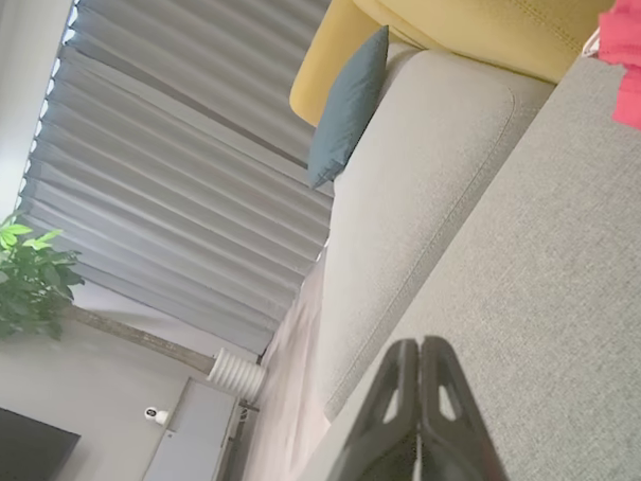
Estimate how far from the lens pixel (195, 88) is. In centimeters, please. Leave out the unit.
385.8
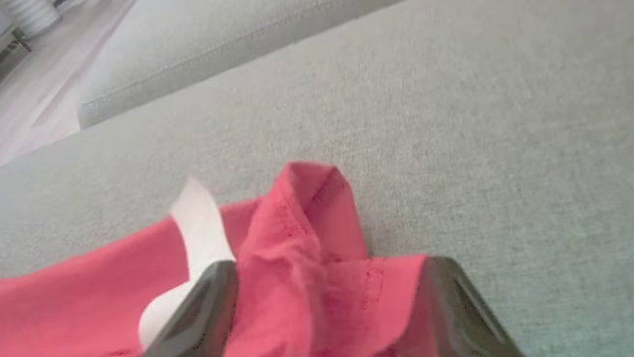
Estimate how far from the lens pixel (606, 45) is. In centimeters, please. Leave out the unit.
20.2
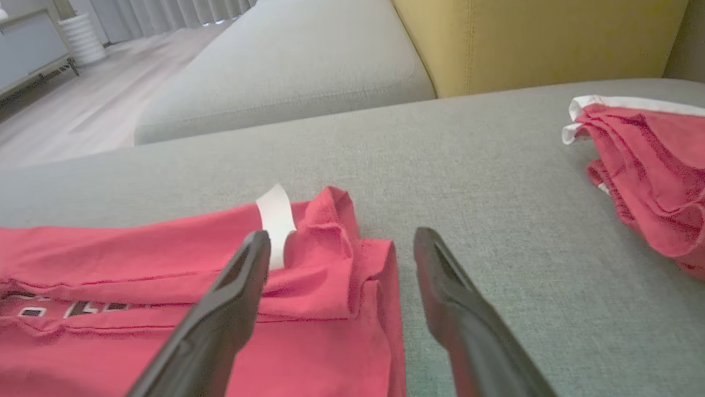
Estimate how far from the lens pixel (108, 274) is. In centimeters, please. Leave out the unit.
22.1
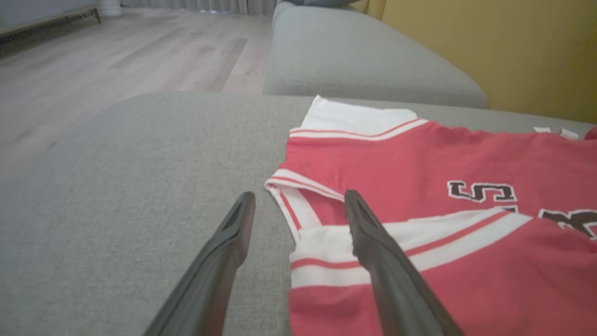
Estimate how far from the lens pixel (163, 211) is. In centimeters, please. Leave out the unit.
16.9
